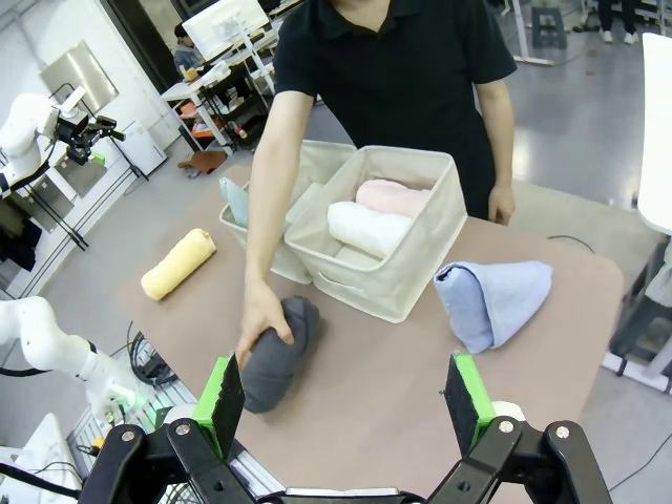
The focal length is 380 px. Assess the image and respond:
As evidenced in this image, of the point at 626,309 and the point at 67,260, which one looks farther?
the point at 67,260

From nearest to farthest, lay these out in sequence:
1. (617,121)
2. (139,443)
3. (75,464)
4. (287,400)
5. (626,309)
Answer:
(139,443) < (287,400) < (75,464) < (626,309) < (617,121)

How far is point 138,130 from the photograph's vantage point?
3.536 m

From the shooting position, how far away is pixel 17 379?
261.7cm

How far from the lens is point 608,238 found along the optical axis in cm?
150.1

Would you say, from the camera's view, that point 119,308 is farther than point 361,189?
Yes

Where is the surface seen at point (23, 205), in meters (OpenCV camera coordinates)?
(-3.292, -0.582, 3.010)

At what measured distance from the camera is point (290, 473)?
0.542 meters

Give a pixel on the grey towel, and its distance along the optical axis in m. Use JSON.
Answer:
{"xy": [275, 354], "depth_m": 0.582}

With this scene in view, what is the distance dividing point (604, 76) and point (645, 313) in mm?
2297

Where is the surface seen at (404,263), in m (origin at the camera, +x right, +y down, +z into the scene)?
(0.105, 0.004, 0.586)

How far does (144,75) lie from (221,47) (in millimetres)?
1712

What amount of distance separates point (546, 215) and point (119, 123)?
422.4cm

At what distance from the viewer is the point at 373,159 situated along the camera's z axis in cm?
76.3

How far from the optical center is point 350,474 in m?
0.510

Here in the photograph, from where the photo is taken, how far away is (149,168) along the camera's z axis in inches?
149.39

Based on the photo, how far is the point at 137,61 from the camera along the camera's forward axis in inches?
140.62

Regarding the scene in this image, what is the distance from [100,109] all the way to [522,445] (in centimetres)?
462.0
